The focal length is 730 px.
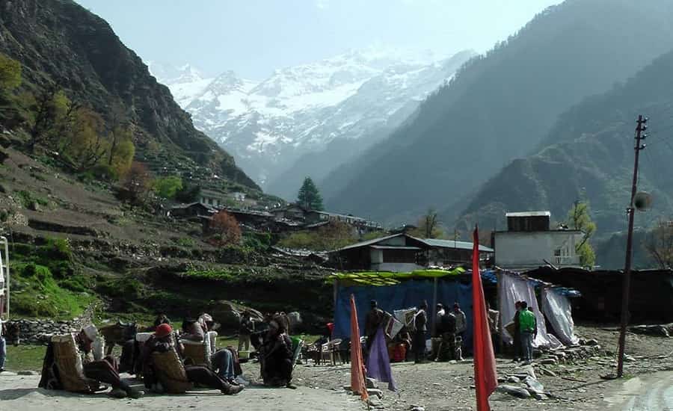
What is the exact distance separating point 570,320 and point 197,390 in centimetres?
1743

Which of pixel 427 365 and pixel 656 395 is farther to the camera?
pixel 427 365

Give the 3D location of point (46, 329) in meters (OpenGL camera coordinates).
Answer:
(-11.63, -5.00, -29.19)

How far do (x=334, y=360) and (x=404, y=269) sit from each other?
52.5m

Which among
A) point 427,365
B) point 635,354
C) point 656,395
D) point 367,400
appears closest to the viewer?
point 367,400

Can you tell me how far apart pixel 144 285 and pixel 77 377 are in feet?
126

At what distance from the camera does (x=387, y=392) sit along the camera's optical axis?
14039 mm

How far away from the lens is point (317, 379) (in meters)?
15.6

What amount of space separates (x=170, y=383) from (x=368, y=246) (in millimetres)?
59916

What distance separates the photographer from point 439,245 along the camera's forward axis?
249 feet

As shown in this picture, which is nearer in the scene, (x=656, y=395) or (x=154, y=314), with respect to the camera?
(x=656, y=395)

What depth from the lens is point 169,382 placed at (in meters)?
12.1

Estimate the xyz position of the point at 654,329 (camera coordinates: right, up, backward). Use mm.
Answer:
(13898, -5405, -31750)

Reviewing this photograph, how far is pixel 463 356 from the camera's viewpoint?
21.6 metres

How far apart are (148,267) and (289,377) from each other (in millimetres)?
41542

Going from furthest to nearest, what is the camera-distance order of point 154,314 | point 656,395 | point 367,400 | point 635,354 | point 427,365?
point 154,314, point 635,354, point 427,365, point 656,395, point 367,400

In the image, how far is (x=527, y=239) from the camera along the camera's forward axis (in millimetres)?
63062

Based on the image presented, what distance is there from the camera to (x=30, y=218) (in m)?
57.1

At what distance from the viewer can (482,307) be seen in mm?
7055

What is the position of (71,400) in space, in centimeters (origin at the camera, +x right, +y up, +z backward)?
(-390, -288, -1069)

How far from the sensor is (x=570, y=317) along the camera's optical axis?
26.7 meters

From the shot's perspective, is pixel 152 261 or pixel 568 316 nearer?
pixel 568 316

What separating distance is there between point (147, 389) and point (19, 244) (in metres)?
38.7
